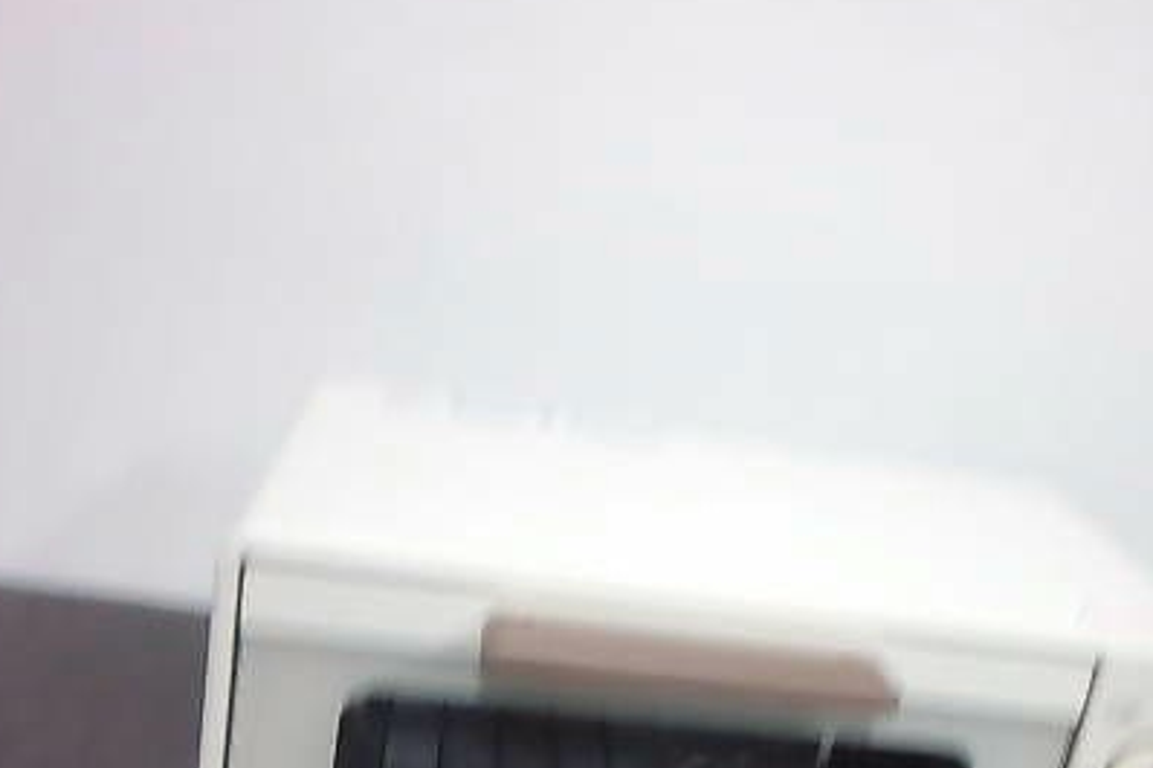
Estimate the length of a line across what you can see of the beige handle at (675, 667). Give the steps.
Actual size ≈ 13.7 cm
Edges: (480, 645), (895, 693)
Apparent size = √((895 − 480)² + (693 − 645)²) = 418 px
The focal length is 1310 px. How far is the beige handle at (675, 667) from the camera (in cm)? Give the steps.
Distance = focal length × actual size ÷ apparent size = 1310 × 13.7 ÷ 418 = 42.9 cm
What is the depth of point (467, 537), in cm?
43.2
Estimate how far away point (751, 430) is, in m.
0.84
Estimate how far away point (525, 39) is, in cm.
74.5
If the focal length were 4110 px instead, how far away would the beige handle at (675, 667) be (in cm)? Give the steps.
Distance = focal length × actual size ÷ apparent size = 4110 × 13.7 ÷ 418 = 134.7 cm
